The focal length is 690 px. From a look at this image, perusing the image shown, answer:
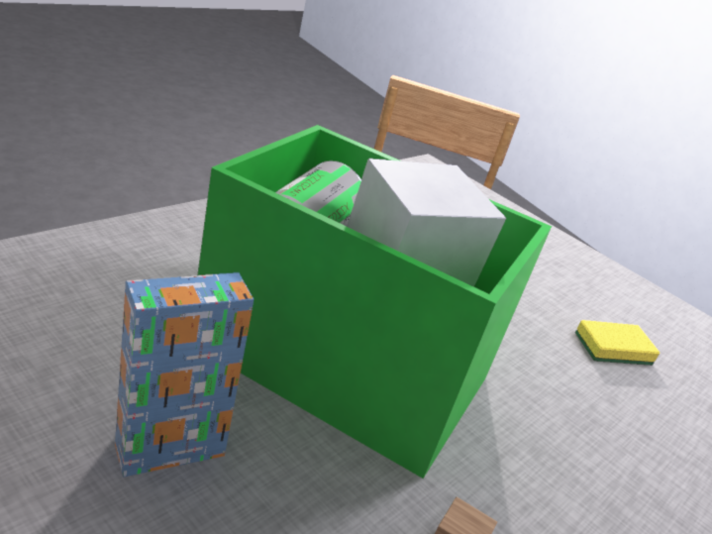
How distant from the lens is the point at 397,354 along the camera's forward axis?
0.64 meters

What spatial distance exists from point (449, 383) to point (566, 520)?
20.1 cm

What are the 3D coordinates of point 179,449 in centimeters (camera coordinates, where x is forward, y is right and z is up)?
(62.0, -15.9, -16.4)

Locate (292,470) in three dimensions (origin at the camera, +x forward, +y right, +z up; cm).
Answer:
(65.8, -6.1, -19.5)

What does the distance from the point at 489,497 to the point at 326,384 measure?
0.20 m

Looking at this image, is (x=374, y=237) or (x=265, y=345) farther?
(x=265, y=345)

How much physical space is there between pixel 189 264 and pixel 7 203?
6.632ft

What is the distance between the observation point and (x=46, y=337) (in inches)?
28.87

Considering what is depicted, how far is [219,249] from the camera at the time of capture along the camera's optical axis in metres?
0.70

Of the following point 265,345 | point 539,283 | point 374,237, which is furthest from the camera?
point 539,283

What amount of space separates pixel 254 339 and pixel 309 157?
0.771 feet

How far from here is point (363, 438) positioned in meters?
0.70

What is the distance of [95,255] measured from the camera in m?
0.88

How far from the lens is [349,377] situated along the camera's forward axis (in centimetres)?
68.2

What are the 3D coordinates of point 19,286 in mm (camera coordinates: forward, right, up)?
(792, -386, -23)

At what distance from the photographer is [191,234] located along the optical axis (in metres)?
0.97

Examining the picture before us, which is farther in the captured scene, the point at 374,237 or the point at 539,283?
the point at 539,283

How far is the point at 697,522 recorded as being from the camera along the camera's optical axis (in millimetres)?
722

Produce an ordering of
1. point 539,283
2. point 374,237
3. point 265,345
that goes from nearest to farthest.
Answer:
point 374,237, point 265,345, point 539,283

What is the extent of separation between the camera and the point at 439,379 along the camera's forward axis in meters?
0.63

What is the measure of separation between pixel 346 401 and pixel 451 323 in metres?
0.16

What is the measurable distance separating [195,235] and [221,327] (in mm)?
437

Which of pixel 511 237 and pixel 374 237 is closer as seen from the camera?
pixel 374 237
